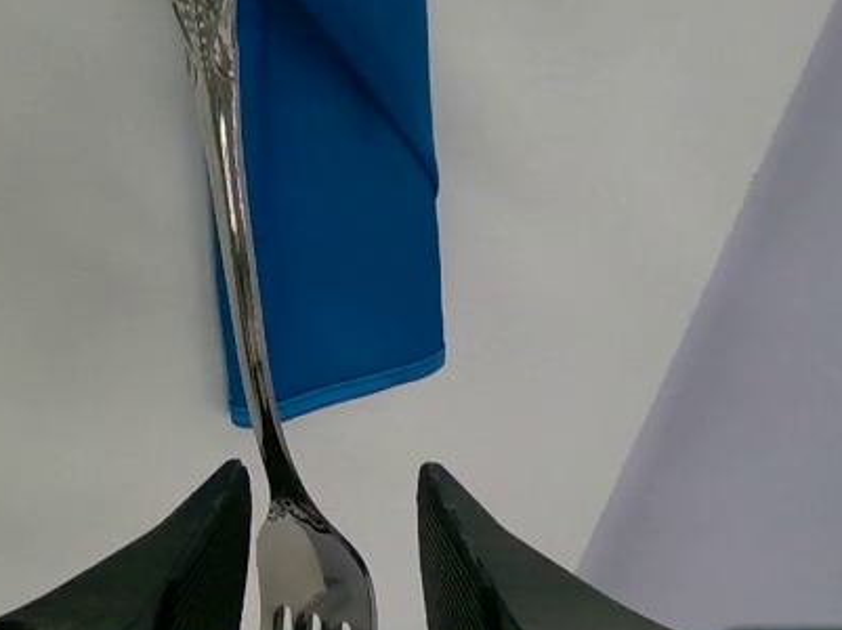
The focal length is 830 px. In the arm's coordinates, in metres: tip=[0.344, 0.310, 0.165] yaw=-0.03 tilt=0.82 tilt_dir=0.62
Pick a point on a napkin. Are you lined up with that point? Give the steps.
Napkin: at (332, 15)
Spot straight below the gripper: (26, 290)
Offset right in the image ≈ 0.102 m
Offset up in the image ≈ 0.078 m
Image right, in the arm's axes = (cos(yaw), sin(yaw)) = (cos(-0.03), sin(-0.03)) = (1.000, -0.030)
Image up, in the arm's axes = (-sin(yaw), cos(yaw)) = (0.030, 1.000)
Move = offset right × image right + offset up × image up = 0.102 × (1.000, -0.030) + 0.078 × (0.030, 1.000) = (0.104, 0.075) m
Goal = tip + move = (0.344, 0.310) + (0.104, 0.075) = (0.448, 0.385) m
Length of the move = √(0.104² + 0.075²) = 0.128 m
Lined up (within 0.02 m)? 0.128 ≥ 0.02, so no
